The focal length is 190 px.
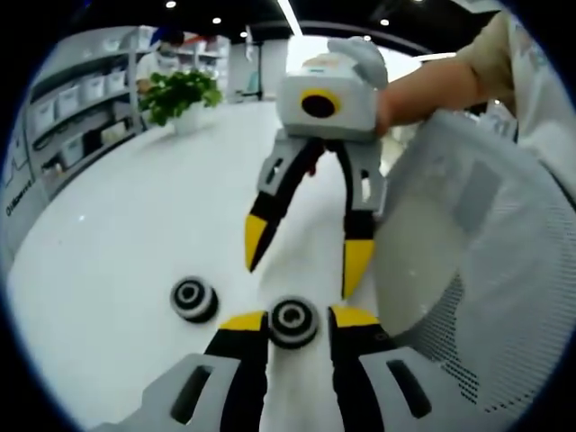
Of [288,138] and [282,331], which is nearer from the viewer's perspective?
[282,331]

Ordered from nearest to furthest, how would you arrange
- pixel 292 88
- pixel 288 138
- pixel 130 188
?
pixel 292 88 < pixel 288 138 < pixel 130 188

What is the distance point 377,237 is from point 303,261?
0.129 m

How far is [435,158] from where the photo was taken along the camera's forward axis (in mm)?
179

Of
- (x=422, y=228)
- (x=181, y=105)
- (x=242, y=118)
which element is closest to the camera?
(x=422, y=228)

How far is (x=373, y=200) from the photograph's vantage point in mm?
135

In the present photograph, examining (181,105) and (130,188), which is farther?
(181,105)

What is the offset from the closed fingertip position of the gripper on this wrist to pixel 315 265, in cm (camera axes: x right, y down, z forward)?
(1.9, -1.2, 8.0)

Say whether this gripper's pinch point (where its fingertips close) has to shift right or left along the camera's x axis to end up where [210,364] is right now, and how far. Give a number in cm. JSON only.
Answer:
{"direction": "left", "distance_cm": 3.6}

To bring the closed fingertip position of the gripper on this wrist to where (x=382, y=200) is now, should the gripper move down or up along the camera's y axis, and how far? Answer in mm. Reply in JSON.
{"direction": "up", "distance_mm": 75}

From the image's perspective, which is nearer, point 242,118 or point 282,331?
point 282,331

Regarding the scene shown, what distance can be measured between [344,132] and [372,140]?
26 millimetres

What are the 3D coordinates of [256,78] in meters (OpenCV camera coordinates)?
(-0.389, -1.494, 1.574)

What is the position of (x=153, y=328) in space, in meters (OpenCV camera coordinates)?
(-0.133, 0.101, 0.123)

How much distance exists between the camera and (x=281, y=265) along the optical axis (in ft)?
0.641

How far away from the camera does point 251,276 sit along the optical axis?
0.182 m

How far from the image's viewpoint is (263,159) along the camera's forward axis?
0.400 metres

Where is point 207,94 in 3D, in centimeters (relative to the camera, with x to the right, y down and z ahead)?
(-33.2, -48.5, 56.2)

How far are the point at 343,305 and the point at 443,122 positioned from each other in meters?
0.243

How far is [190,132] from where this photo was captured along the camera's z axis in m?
0.648

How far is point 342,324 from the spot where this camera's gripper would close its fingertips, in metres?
0.039

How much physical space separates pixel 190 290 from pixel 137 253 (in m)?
0.126

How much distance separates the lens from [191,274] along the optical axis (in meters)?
0.177

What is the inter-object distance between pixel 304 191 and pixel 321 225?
8.4 centimetres

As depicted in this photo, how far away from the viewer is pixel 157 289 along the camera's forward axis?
0.512ft

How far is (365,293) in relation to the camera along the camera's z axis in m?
0.170

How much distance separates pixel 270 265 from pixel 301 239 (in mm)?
51
